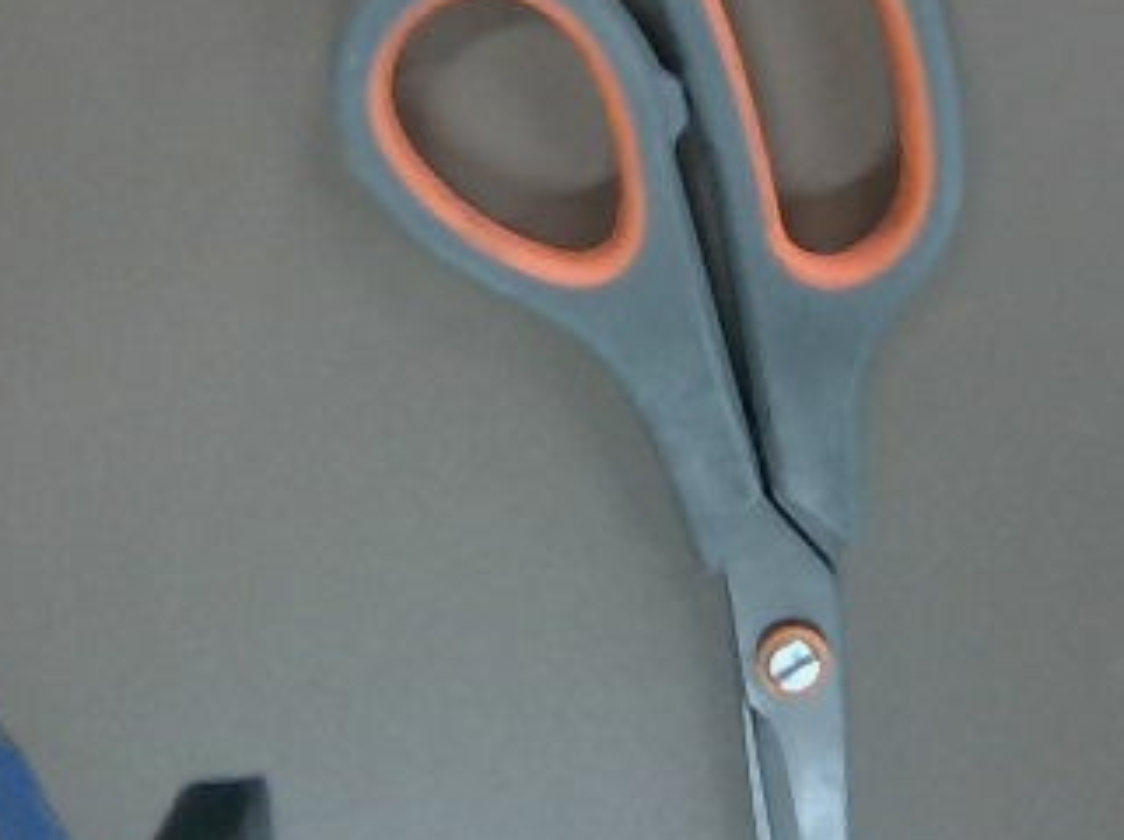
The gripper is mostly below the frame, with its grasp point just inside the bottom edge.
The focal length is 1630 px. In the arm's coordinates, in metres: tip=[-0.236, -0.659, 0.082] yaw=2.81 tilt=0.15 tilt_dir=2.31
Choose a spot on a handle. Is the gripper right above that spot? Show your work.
Handle: at (821, 306)
Going straight down, the gripper lands at: (657, 535)
Error right in the image ≈ 0.021 m
Error up in the image ≈ 0.035 m
Image right, in the arm's axes = (cos(yaw), sin(yaw)) = (cos(2.81), sin(2.81)) = (-0.946, 0.326)
Image up, in the arm's axes = (-sin(yaw), cos(yaw)) = (-0.326, -0.946)
Move = error right × image right + error up × image up = 0.021 × (-0.946, 0.326) + 0.035 × (-0.326, -0.946) = (-0.031, -0.026) m
New position = tip + move = (-0.236, -0.659) + (-0.031, -0.026) = (-0.267, -0.685) m
Distance to move = √((-0.031)² + (-0.026)²) = 0.040 m
Lined up (within 0.02 m)? 0.040 ≥ 0.02, so no
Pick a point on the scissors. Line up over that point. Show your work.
Scissors: at (765, 453)
Going straight down, the gripper lands at: (657, 535)
Error right in the image ≈ 0.014 m
Error up in the image ≈ 0.014 m
Image right, in the arm's axes = (cos(yaw), sin(yaw)) = (cos(2.81), sin(2.81)) = (-0.946, 0.326)
Image up, in the arm's axes = (-sin(yaw), cos(yaw)) = (-0.326, -0.946)
Move = error right × image right + error up × image up = 0.014 × (-0.946, 0.326) + 0.014 × (-0.326, -0.946) = (-0.018, -0.009) m
New position = tip + move = (-0.236, -0.659) + (-0.018, -0.009) = (-0.254, -0.668) m
Distance to move = √((-0.018)² + (-0.009)²) = 0.02012 m
Lined up to begin with (within 0.02 m)? 0.02012 ≥ 0.02, so no
